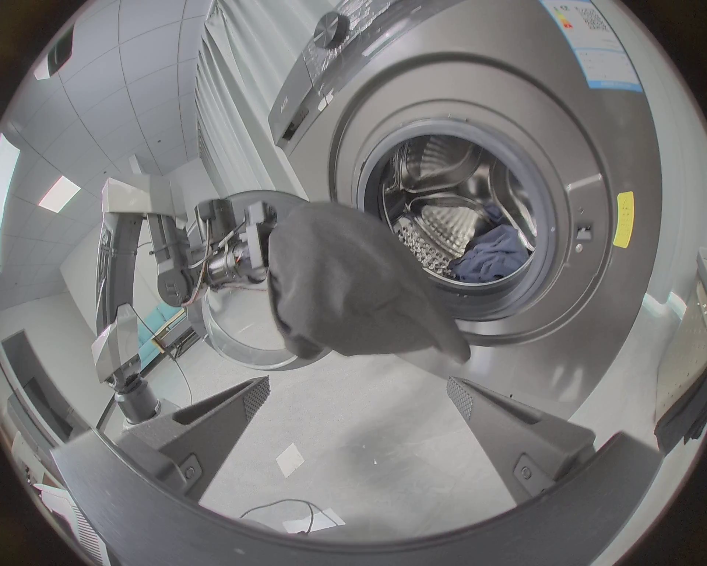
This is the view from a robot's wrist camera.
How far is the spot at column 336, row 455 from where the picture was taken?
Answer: 17.3 inches
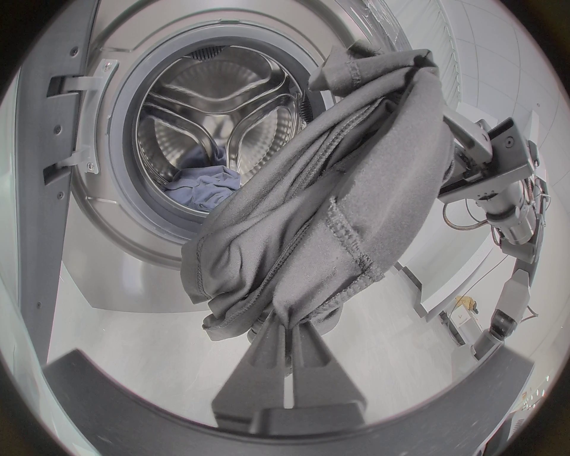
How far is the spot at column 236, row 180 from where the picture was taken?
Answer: 15.1 inches
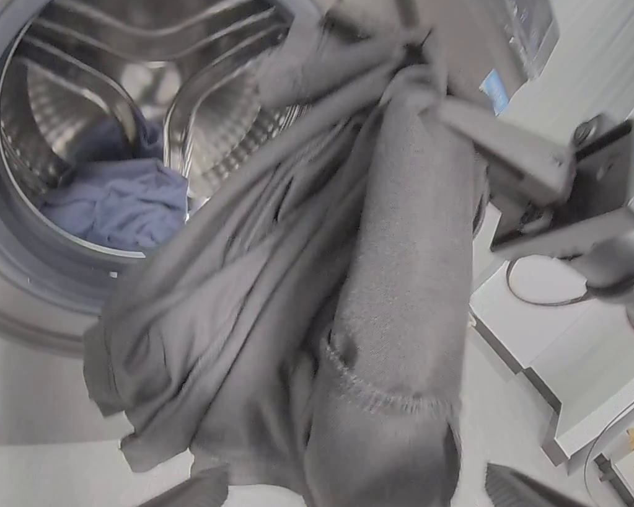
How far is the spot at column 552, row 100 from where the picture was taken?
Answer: 48.1 inches
